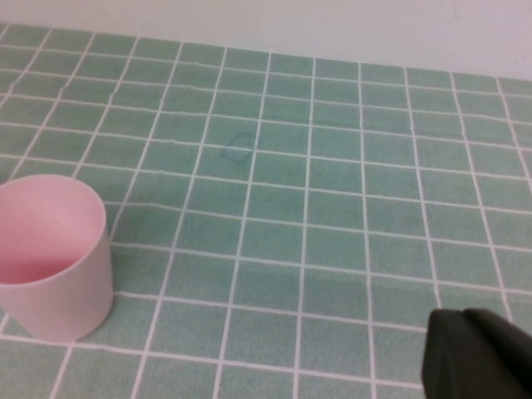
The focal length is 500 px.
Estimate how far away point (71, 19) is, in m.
0.579
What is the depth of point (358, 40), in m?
0.561
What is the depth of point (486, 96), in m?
0.552
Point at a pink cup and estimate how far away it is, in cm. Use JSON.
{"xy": [56, 278], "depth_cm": 27.0}
